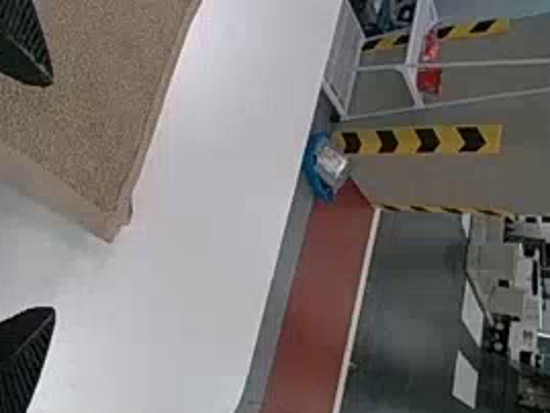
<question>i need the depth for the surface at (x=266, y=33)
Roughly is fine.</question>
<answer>approx. 0.43m</answer>
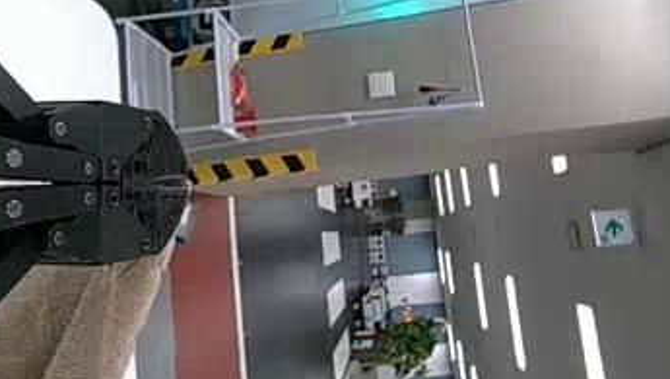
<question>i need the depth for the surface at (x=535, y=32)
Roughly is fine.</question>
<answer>approx. 1.98m</answer>
